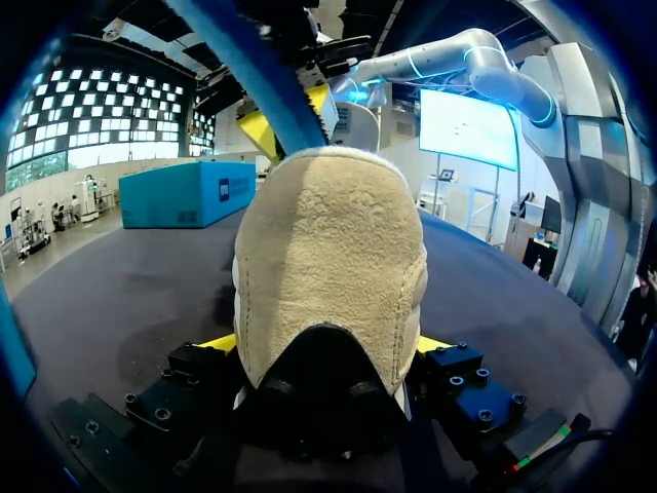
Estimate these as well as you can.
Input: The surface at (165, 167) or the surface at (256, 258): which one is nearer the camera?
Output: the surface at (256, 258)
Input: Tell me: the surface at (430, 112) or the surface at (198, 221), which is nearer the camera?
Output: the surface at (198, 221)
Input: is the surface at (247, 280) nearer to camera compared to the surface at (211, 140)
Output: yes
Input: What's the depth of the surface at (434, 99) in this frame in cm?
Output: about 146.2 cm
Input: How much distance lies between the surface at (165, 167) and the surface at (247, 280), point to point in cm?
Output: about 46.8 cm
